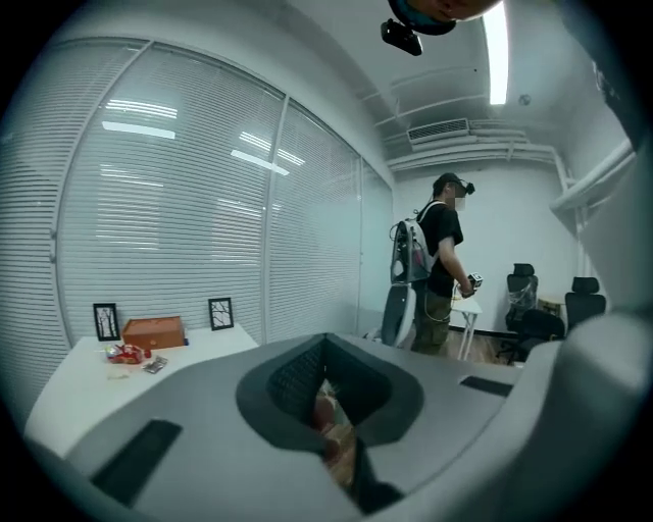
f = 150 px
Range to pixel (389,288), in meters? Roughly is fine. 2.39 meters
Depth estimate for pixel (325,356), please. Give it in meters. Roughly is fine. 0.10 meters
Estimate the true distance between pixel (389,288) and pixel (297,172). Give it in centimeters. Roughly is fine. 214 centimeters
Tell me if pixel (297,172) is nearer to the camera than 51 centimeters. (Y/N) N
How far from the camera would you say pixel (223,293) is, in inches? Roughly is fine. 27 inches
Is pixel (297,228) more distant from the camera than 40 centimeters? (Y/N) Y
